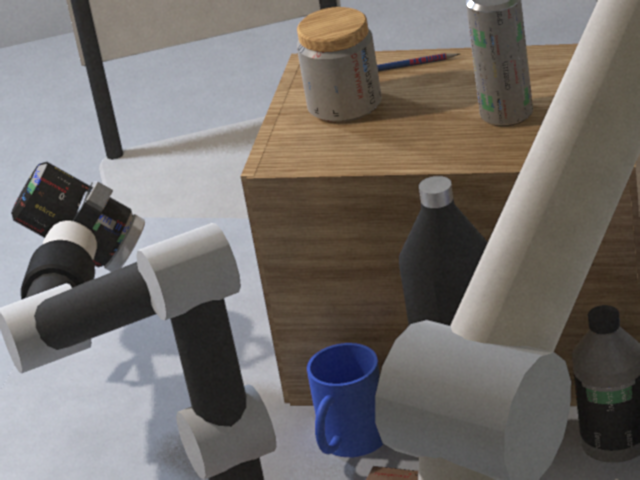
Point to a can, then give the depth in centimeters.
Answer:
[500, 61], 212.7 centimeters

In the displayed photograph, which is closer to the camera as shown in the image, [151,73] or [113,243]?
[113,243]

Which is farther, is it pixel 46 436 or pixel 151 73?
pixel 151 73

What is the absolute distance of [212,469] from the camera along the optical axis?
2005 millimetres

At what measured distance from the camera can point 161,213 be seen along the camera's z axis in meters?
3.37

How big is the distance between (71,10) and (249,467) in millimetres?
1512

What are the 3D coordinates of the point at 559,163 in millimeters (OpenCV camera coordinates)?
(173, -55, 1594)

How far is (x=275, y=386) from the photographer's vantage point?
234.4cm

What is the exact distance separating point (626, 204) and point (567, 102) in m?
0.49

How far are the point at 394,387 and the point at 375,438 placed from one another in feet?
2.23

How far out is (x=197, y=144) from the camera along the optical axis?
353.2 centimetres

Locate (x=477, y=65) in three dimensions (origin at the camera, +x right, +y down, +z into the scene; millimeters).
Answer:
(153, -170, 2144)

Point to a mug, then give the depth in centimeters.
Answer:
(345, 399), 218.4 centimeters

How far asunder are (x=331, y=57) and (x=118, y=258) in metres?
0.34

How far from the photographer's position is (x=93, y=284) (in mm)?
2026

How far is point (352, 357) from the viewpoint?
2.24m

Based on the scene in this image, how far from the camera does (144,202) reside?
3405mm

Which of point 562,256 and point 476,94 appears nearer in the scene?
point 562,256

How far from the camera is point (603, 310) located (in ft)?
6.91
